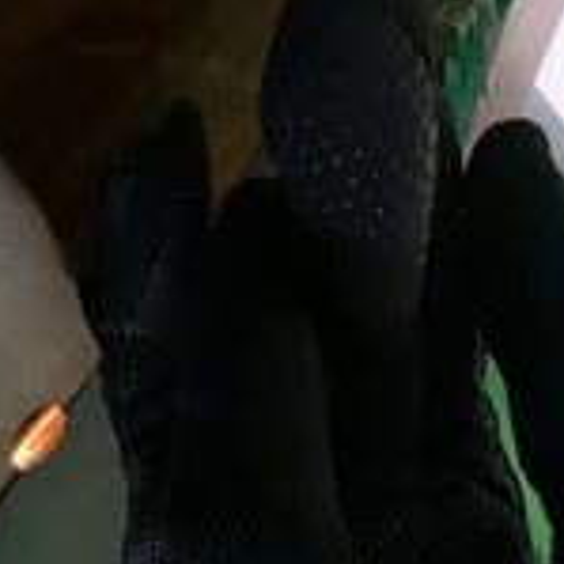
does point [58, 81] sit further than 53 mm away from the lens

Yes

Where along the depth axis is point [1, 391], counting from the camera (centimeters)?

Close to 11.0 cm.

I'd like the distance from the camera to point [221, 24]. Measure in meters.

I'd estimate 0.107 m.

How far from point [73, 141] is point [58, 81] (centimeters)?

1.0 cm

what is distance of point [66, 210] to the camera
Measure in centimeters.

9.9 cm from the camera.

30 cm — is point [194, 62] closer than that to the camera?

Yes

